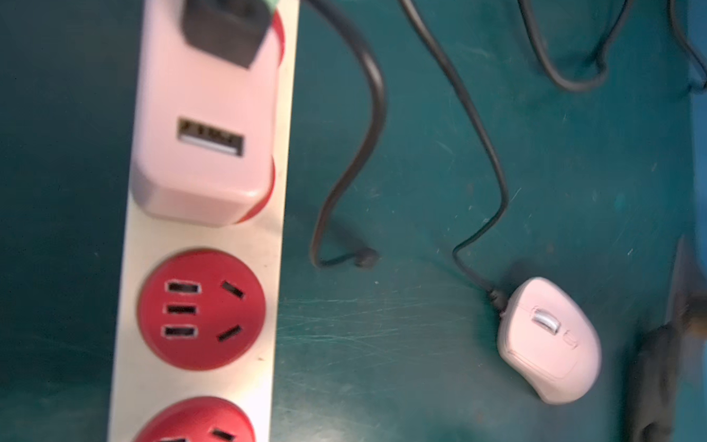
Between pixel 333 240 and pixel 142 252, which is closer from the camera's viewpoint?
pixel 142 252

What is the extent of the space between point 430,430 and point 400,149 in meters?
0.15

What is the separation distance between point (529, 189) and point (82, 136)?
248mm

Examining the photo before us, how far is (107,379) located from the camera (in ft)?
0.42

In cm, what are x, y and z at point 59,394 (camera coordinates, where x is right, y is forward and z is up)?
(-9.5, 12.2, -5.3)

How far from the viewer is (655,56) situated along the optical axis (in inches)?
15.07

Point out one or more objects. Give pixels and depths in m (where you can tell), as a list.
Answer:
- pink charger (205,116): 0.080 m
- black USB cable (379,101)
- cream power strip (205,242): 0.115 m

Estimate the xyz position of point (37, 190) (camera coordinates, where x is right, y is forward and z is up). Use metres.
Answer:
(-0.097, 0.128, 0.008)

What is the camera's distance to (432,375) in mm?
193

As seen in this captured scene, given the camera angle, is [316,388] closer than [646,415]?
Yes

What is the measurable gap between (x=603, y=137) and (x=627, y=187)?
64 millimetres

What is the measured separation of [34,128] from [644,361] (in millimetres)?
444

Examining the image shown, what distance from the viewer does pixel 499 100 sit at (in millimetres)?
245

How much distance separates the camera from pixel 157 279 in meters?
0.11

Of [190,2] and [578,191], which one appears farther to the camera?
[578,191]

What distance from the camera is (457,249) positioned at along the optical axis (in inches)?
8.31

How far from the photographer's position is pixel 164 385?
10.7 centimetres

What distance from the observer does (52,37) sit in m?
0.14
